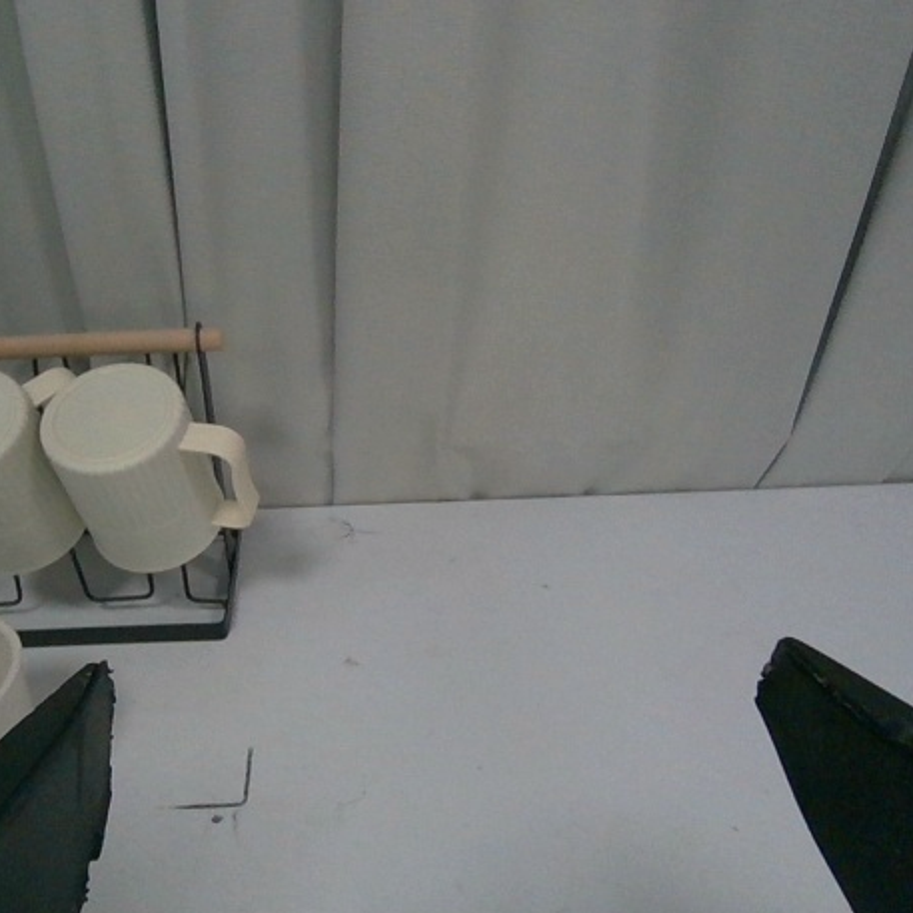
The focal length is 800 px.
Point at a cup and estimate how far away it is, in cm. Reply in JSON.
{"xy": [124, 444], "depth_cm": 39.2}
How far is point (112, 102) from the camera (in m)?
0.438
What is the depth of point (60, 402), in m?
0.408
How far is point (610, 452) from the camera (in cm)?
60.2
